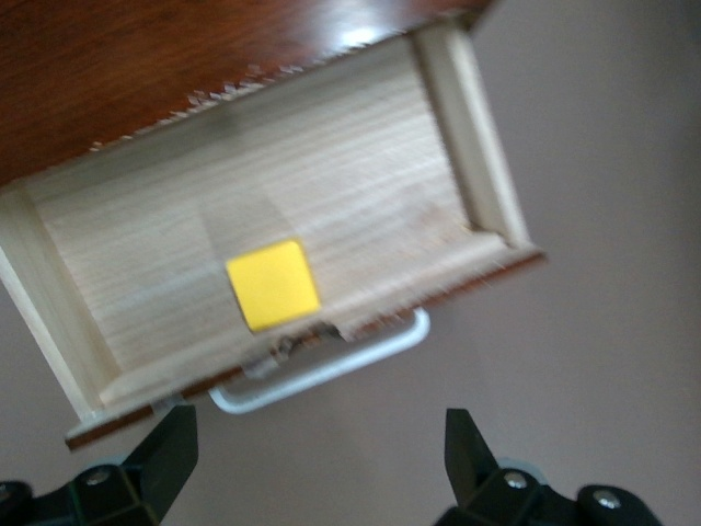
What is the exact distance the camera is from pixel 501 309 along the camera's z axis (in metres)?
0.466

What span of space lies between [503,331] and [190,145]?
36.5cm

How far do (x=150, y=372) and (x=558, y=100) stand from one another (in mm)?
466

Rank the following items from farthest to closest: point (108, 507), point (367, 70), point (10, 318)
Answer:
point (10, 318) → point (367, 70) → point (108, 507)

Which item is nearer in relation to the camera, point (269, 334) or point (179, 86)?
point (179, 86)

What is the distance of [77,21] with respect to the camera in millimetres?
208

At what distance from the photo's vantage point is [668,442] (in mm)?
497

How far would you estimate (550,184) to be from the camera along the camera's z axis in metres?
0.456

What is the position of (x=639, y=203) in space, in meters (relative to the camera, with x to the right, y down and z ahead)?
(0.318, -0.068, 0.467)

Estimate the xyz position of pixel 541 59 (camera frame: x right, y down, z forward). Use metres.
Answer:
(0.198, -0.216, 0.442)

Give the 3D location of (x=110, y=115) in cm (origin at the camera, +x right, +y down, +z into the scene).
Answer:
(-12.4, -7.6, 21.4)

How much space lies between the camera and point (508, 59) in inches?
17.32

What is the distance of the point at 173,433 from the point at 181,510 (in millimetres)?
415

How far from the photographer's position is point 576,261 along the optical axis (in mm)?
467

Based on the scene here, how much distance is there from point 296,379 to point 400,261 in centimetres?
11.7

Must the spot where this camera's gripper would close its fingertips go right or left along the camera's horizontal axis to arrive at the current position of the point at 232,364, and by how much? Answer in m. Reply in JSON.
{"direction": "left", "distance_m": 0.066}

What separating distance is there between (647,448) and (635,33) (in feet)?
1.538

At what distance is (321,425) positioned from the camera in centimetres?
46.2

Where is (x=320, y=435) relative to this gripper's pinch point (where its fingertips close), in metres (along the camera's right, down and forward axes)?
(-0.025, 0.127, 0.299)

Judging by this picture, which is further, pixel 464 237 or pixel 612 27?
pixel 612 27

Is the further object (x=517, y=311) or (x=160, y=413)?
(x=517, y=311)

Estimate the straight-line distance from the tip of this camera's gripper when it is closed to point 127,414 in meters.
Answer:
0.165

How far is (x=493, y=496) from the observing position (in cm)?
9.9

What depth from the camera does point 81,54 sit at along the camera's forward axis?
0.210 m

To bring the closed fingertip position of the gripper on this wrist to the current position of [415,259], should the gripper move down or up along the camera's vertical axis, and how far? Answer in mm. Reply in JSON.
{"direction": "up", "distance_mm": 64}

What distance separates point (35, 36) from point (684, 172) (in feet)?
1.921

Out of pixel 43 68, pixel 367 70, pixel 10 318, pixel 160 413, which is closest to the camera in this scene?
pixel 43 68
